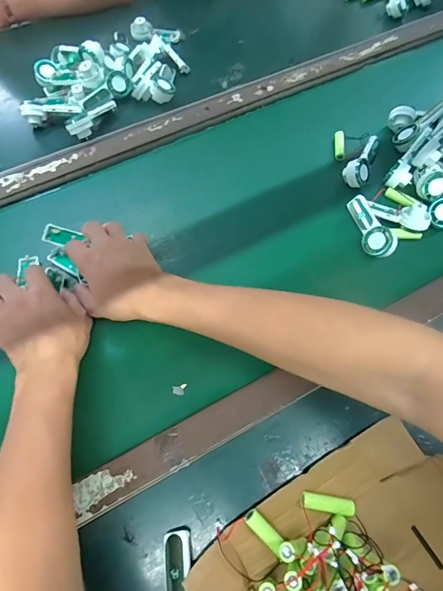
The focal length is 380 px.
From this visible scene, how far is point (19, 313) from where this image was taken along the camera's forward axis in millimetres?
395

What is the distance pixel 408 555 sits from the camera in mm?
351

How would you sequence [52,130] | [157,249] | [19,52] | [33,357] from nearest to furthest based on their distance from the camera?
[33,357] < [157,249] < [52,130] < [19,52]

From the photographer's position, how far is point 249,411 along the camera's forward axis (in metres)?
0.41

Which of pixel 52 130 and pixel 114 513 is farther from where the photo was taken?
pixel 52 130

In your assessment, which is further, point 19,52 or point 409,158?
point 19,52

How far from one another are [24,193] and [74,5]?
509mm

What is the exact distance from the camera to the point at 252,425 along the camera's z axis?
40.2 cm

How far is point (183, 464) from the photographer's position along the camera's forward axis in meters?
0.39

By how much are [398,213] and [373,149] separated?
12.2cm

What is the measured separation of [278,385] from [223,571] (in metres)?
0.18

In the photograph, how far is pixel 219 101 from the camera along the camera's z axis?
644 millimetres

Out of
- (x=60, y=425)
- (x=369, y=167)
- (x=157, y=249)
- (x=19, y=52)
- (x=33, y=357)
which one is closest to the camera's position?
(x=60, y=425)

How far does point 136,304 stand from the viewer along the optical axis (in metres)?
0.39

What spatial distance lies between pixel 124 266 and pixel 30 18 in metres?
0.74

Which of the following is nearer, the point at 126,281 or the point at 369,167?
the point at 126,281

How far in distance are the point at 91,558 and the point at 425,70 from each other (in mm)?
1276

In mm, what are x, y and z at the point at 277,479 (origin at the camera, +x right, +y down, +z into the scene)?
(57, 185, 380)

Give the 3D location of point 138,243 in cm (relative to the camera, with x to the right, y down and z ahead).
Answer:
(-10.0, -6.2, 45.1)

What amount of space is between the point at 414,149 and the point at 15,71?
0.86m

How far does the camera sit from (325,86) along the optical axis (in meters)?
0.70

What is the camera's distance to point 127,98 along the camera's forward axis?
2.090 feet

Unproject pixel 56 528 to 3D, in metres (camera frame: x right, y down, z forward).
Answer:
(-0.122, 0.172, 0.279)
